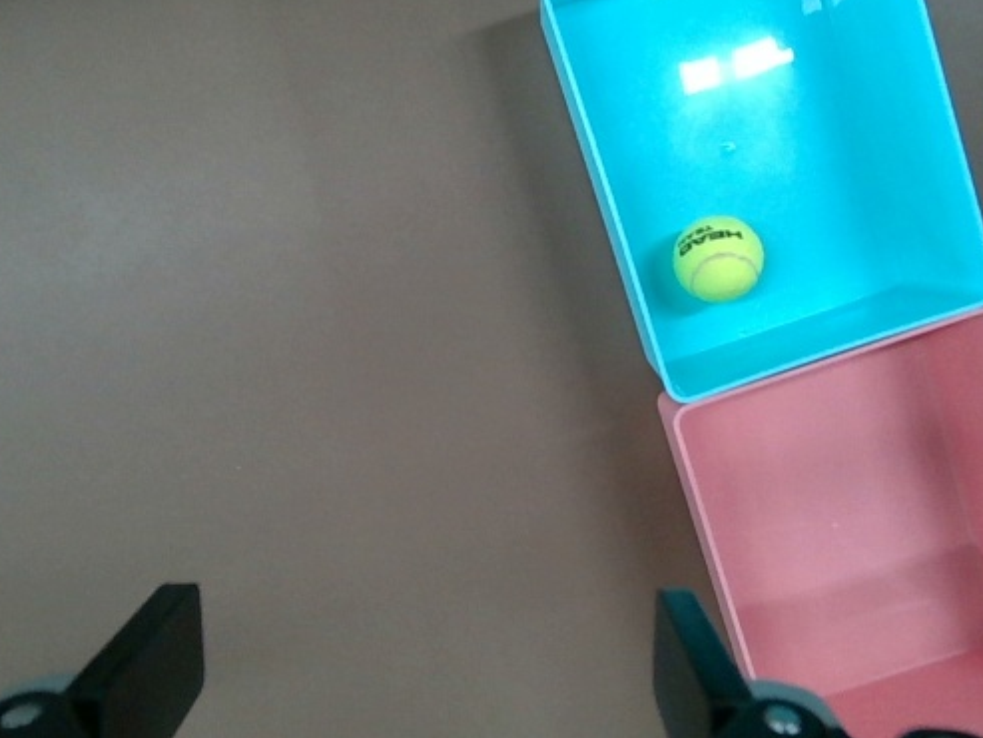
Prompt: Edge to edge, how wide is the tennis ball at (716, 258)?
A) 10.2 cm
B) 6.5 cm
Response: B) 6.5 cm

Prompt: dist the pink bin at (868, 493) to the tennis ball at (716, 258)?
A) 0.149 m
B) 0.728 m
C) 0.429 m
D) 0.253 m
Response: D) 0.253 m

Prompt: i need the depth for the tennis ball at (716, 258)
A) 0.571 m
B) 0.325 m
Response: A) 0.571 m

